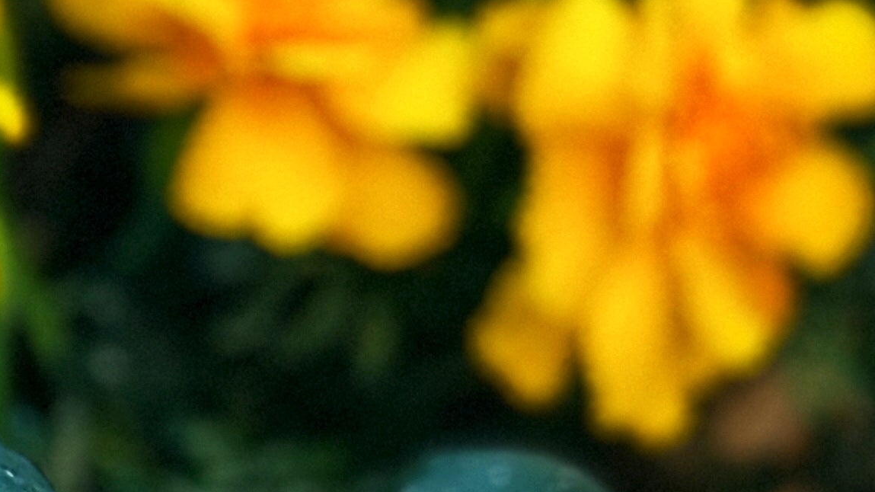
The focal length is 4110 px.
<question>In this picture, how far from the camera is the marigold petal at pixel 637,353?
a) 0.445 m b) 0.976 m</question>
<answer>a)</answer>
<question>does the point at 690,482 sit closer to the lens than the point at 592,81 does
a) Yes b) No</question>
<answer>b)</answer>
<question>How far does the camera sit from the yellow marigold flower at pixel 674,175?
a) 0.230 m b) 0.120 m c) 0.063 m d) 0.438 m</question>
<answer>d)</answer>
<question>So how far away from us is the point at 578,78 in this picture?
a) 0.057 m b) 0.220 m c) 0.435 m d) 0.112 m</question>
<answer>c)</answer>
